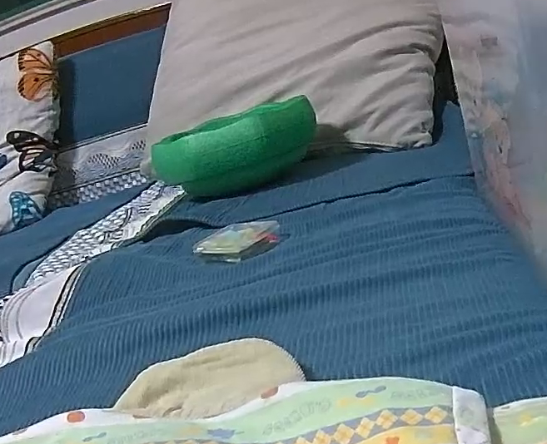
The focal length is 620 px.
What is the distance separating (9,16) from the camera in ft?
7.42

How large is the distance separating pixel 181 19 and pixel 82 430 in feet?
3.82

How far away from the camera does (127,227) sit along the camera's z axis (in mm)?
885

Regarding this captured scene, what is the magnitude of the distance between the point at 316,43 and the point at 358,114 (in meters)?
0.18

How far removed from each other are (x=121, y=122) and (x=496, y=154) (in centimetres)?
113.0

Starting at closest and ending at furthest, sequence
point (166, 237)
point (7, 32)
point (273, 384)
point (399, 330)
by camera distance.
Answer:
point (273, 384)
point (399, 330)
point (166, 237)
point (7, 32)

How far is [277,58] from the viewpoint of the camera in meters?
1.16

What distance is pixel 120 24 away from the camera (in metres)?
1.50

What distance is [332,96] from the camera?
1.10 m

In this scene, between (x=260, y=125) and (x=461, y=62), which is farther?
(x=260, y=125)

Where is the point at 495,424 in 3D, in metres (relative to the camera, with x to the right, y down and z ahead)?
(0.089, 0.080, 0.227)

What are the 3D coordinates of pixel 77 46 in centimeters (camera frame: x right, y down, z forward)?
(-50.6, -46.2, 149.1)

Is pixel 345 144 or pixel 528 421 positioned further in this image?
pixel 345 144

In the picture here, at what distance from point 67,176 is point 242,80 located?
1.789ft

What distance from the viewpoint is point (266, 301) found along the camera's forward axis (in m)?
0.43

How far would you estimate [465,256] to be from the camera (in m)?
0.44

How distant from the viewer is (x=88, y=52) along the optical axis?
1.45m

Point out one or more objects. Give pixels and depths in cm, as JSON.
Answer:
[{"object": "small packet", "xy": [236, 242], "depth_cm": 57.2}, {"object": "green cushion", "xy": [240, 146], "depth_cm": 87.6}, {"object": "grey pillow", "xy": [294, 55], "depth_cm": 115.0}]
